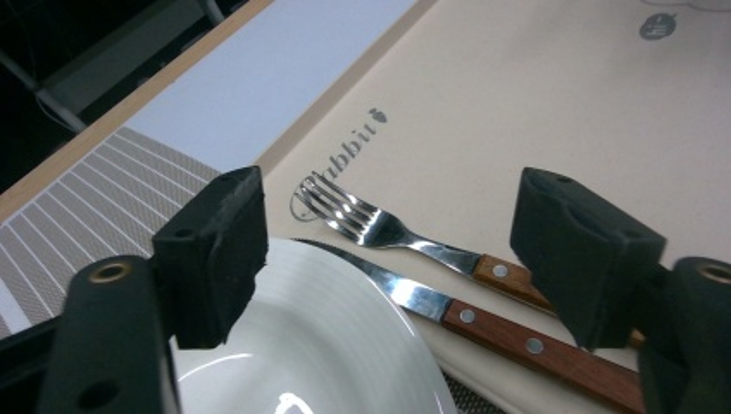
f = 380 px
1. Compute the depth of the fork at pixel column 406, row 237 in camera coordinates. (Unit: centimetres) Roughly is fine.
Approximately 20 cm.
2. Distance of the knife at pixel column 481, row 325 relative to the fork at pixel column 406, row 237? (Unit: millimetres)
roughly 61 mm
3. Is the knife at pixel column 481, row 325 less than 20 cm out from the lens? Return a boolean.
True
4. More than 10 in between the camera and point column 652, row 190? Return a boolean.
False
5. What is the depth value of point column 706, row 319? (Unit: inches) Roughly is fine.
Point column 706, row 319 sits about 2 in away.
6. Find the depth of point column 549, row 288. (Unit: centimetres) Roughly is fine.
Depth: 9 cm.
